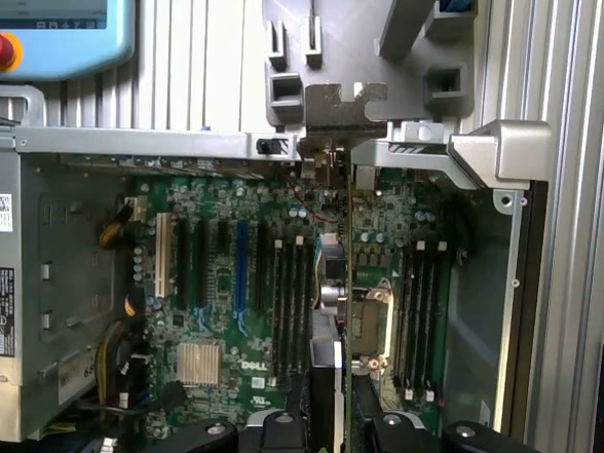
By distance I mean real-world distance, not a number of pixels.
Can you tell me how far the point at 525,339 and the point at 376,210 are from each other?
185 millimetres

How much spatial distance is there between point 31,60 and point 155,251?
0.224 meters

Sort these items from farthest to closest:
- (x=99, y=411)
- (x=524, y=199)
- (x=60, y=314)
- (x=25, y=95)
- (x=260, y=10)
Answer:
(x=260, y=10)
(x=99, y=411)
(x=60, y=314)
(x=25, y=95)
(x=524, y=199)

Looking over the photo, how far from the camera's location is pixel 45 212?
296 millimetres

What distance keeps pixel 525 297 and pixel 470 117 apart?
22.4 cm

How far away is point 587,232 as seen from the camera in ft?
1.334

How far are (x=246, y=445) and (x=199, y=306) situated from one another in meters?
0.333

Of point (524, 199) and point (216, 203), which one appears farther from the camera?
point (216, 203)

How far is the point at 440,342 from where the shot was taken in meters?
0.400

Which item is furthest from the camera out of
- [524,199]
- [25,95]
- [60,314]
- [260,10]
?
[260,10]

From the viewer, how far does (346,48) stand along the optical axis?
40.7 cm

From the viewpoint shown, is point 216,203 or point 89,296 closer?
point 89,296

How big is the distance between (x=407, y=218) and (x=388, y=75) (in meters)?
0.144

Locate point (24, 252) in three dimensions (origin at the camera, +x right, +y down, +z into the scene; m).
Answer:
(-0.194, 0.018, 0.277)

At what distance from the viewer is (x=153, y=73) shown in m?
0.427

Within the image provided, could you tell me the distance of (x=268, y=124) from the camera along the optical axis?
421 millimetres

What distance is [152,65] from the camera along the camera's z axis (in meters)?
0.427

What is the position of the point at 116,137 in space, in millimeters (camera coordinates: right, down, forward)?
(-120, -58, 259)

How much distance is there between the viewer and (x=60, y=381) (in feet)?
1.055

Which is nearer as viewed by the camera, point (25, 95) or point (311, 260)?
point (25, 95)

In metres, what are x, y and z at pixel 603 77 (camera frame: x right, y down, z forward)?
(0.295, -0.146, 0.399)

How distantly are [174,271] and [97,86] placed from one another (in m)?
0.217

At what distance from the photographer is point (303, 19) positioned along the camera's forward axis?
0.405 metres
